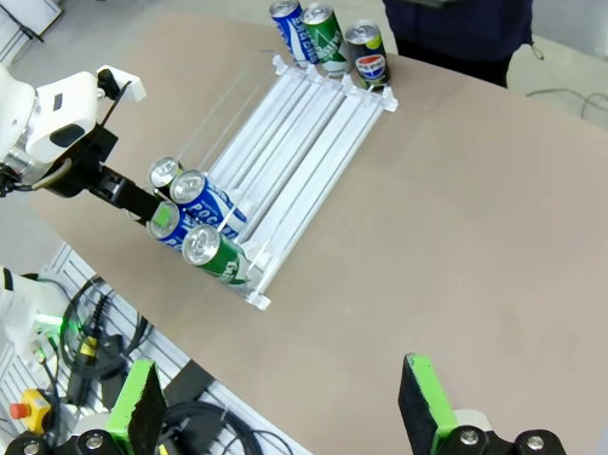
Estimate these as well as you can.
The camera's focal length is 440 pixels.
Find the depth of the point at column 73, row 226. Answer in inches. 32.2in.
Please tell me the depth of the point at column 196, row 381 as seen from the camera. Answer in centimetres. 74.9cm.
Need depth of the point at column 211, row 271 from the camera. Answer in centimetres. 53.4cm.
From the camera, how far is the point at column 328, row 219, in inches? 24.9in.
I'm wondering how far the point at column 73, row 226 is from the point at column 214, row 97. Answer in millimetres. 391mm.
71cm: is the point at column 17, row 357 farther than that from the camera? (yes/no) Yes.
